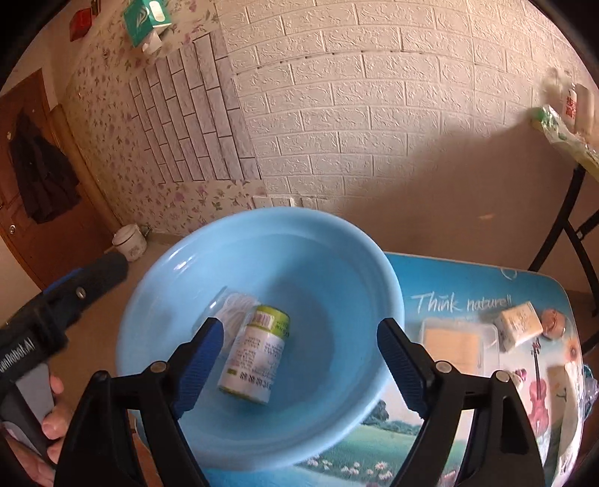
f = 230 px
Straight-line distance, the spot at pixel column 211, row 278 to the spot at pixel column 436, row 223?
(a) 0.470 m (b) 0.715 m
b
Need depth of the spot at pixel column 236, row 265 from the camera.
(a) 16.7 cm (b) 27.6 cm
b
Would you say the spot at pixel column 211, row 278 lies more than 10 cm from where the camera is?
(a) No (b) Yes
b
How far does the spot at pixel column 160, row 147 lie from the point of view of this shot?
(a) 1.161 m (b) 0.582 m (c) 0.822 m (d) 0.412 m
c
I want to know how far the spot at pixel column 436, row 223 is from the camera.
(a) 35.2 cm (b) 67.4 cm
b
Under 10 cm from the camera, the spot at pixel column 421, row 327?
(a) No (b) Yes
a
